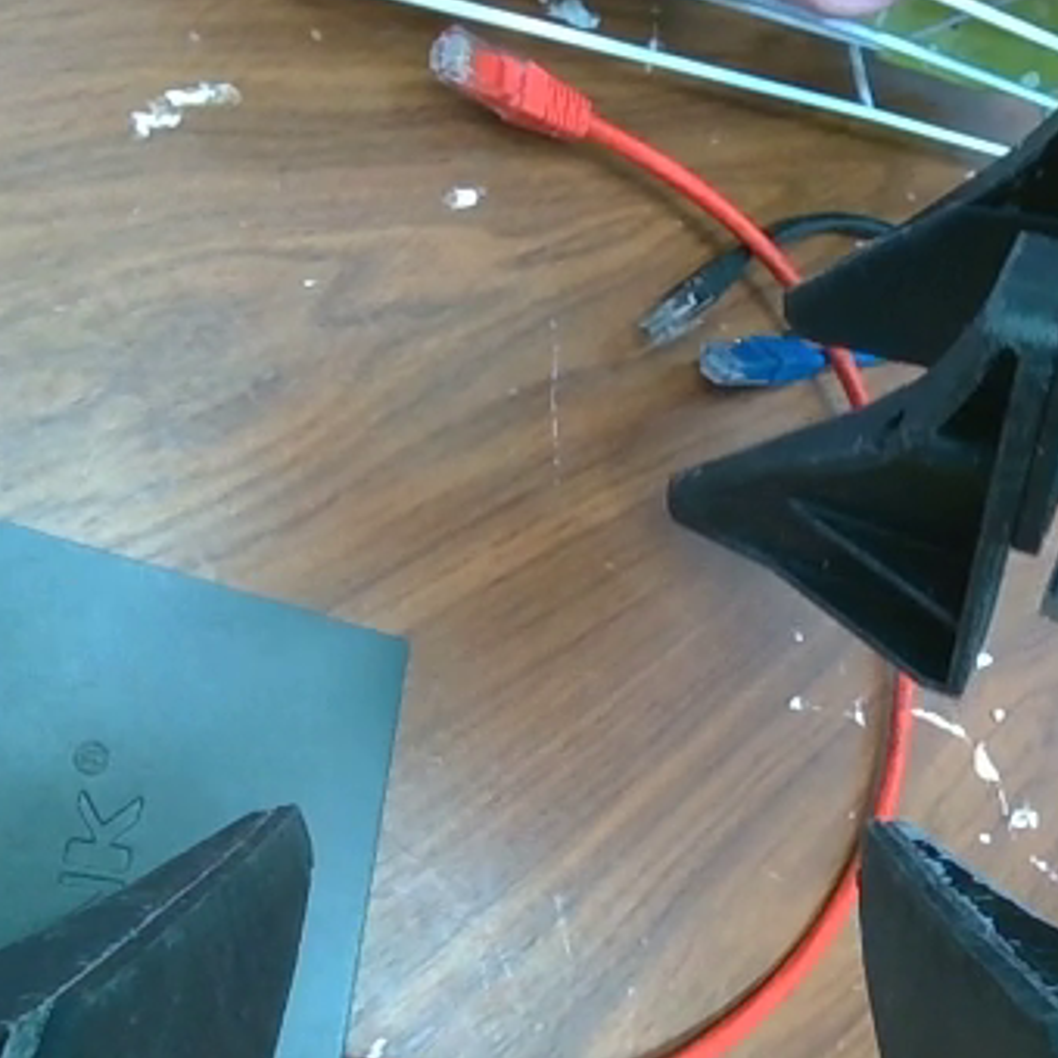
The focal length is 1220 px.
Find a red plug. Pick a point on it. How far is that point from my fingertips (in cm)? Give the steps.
Where the fingertips would meet: at (578, 839), depth ≈ 14.8 cm
Red plug: at (505, 82), depth ≈ 29.3 cm
Ahead = object depth - fingertip depth = 29.3 - 14.8 = 14.5 cm
Right of the fingertips ≈ -2.6 cm
Down from the fingertips ≈ -16.0 cm
Distance = sqrt(ahead^2 + right^2 + down^2) = sqrt(14.5^2 + (-2.6)^2 + (-16.0)^2) = 21.7 cm
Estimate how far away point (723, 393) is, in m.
0.347
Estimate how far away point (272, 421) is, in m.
0.260
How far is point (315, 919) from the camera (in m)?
0.220
